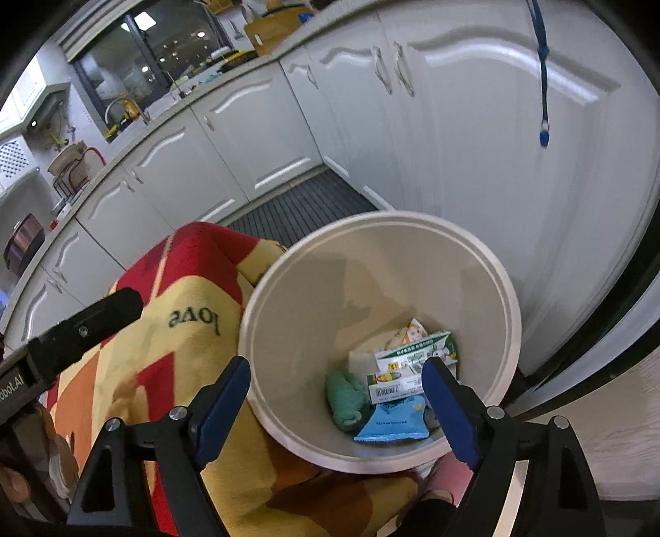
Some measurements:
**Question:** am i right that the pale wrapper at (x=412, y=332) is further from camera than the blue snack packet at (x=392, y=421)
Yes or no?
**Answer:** yes

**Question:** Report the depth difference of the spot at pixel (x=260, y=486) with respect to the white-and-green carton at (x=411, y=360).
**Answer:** roughly -0.209 m

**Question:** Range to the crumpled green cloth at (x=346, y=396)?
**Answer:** roughly 0.334 m

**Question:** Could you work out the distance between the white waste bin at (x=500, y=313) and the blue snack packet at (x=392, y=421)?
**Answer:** roughly 0.172 m

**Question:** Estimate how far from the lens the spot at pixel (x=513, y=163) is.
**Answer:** roughly 0.235 m

